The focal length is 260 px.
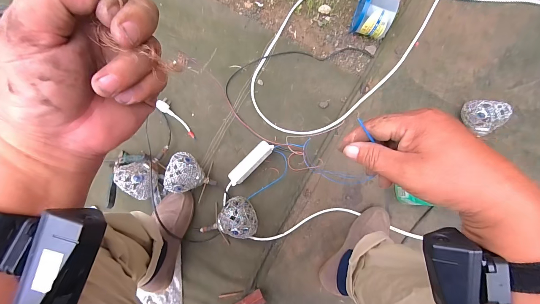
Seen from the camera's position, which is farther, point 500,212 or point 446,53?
point 446,53

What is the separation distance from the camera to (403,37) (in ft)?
2.664

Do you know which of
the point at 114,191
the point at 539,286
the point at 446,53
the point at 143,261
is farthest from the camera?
the point at 446,53

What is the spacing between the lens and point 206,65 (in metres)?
0.773

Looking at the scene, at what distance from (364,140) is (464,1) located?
90.8 cm

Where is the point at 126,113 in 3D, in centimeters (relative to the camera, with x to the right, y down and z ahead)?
(-10.7, -2.9, 19.0)

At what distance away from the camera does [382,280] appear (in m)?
0.492

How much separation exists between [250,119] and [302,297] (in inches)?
19.82

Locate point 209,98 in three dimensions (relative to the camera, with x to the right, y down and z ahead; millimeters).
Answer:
(-181, -158, 761)

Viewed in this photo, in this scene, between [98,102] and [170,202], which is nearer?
[98,102]

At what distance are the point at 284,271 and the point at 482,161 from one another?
60.5 cm

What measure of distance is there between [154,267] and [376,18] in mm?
836

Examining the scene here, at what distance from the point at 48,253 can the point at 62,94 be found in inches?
3.77

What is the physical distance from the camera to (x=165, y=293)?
0.649 meters

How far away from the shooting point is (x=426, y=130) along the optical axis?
210 millimetres

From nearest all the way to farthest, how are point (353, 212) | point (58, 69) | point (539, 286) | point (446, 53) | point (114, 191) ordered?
point (58, 69)
point (539, 286)
point (114, 191)
point (353, 212)
point (446, 53)

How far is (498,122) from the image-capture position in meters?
0.692

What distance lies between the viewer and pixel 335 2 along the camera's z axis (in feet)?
2.699

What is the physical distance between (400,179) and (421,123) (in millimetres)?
48

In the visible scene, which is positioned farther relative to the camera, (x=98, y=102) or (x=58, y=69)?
(x=98, y=102)

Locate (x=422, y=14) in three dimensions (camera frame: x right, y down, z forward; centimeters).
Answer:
(47.9, -43.1, 82.1)

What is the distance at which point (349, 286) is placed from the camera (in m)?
0.523

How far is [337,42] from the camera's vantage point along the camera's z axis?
0.805m
